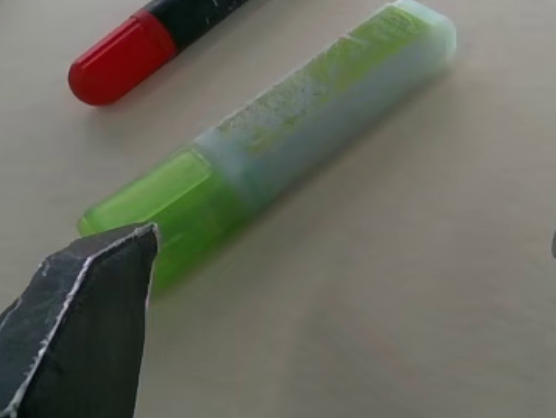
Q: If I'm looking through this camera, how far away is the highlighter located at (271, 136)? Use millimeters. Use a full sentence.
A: The camera sees the highlighter located at (271, 136) at a depth of 156 millimeters.
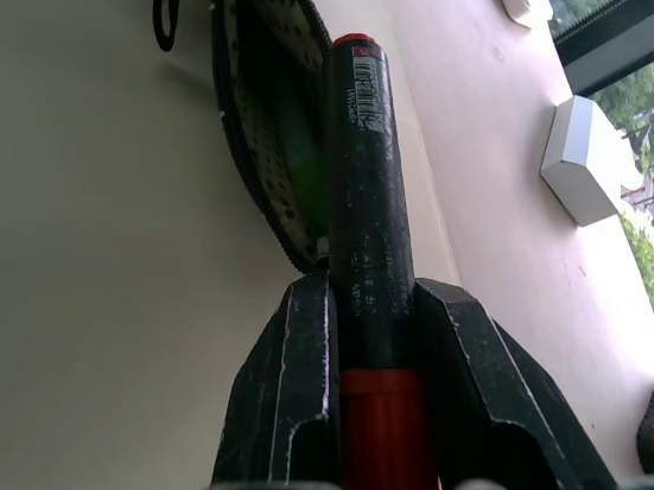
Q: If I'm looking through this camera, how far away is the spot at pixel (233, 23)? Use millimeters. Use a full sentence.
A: The camera sees the spot at pixel (233, 23) at a depth of 182 millimeters.
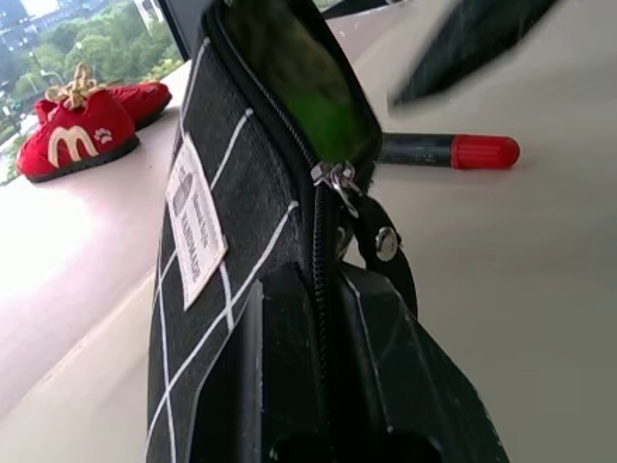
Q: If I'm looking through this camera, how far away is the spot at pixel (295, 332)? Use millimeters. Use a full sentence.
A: The camera sees the spot at pixel (295, 332) at a depth of 71 millimeters.
